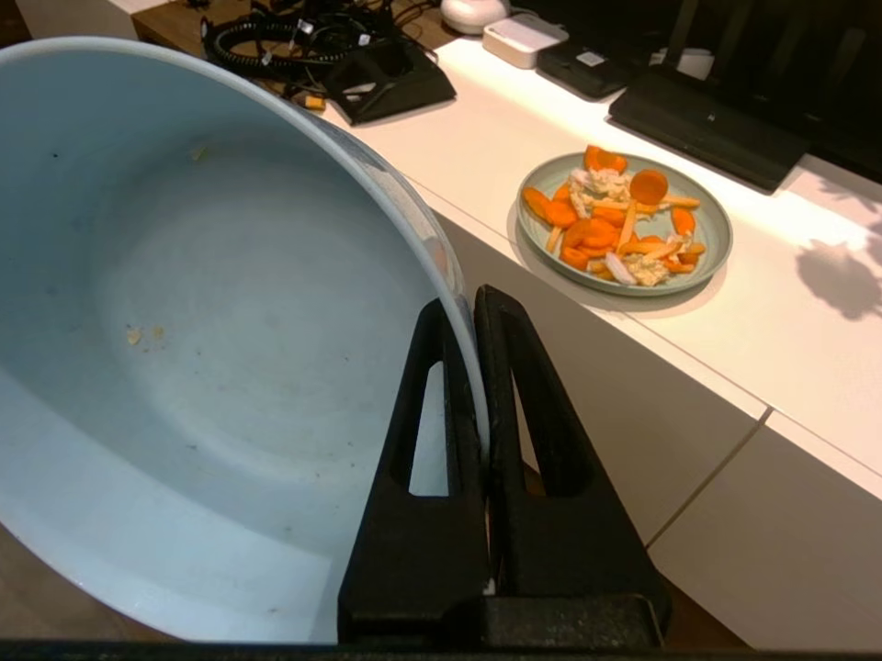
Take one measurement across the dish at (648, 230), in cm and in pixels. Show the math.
True size ≈ 19.4 cm
Endpoints: (519, 196), (728, 252)
Size in the image = √((728 - 519)² + (252 - 196)²) = 216 px
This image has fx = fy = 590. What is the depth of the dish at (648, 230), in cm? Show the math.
Depth = focal length · true size / size in the image = 590 · 19.4 / 216 = 53.0 cm
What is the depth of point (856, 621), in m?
0.48
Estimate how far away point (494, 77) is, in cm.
75.2
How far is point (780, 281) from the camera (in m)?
0.53
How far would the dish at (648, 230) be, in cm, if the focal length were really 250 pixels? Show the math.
Depth = focal length · true size / size in the image = 250 · 19.4 / 216 = 22.5 cm
